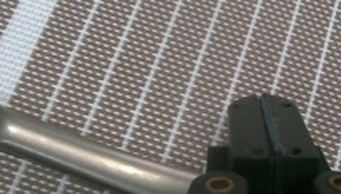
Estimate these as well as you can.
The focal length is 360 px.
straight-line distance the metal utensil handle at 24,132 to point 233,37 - 70 mm
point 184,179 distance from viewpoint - 106 mm
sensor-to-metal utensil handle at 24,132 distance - 113 mm
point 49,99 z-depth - 117 mm
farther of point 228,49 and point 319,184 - Point 228,49
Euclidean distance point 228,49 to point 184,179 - 44 mm
